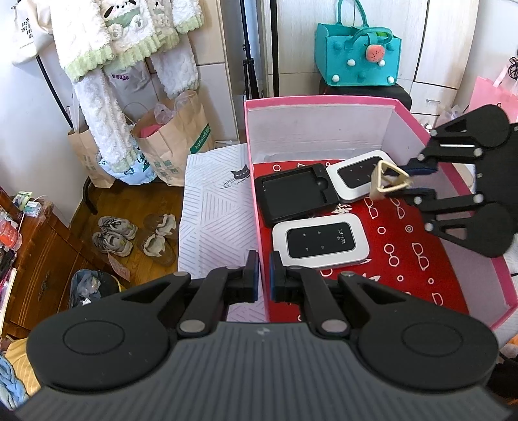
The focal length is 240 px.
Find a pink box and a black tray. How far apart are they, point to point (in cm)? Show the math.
Pink box: pixel (285, 127), depth ~ 29.3 cm
Black tray: pixel (288, 195), depth ~ 27.6 cm
Offset across the image ~ 8.4 cm
Depth offset = 29.3 - 27.6 = 1.7 cm
Distance = sqrt(offset across the image**2 + depth offset**2) = sqrt(8.4**2 + 1.7**2) = 8.6 cm
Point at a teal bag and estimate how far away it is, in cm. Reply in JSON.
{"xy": [351, 56], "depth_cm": 65.6}
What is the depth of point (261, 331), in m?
0.056
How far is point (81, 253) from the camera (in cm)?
68.7
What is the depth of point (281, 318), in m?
0.188
